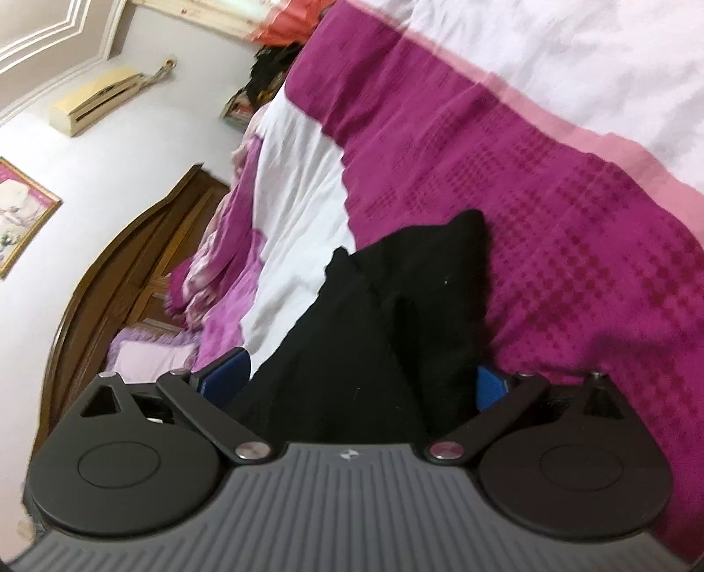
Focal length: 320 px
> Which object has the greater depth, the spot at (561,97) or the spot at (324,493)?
I think the spot at (561,97).
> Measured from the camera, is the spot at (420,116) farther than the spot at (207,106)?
No
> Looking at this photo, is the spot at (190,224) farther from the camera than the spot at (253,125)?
Yes
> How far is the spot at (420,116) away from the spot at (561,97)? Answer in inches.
About 6 inches.
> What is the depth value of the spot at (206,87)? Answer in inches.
Roughly 90 inches.
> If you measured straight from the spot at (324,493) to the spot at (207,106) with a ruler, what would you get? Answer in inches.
Just about 121 inches.
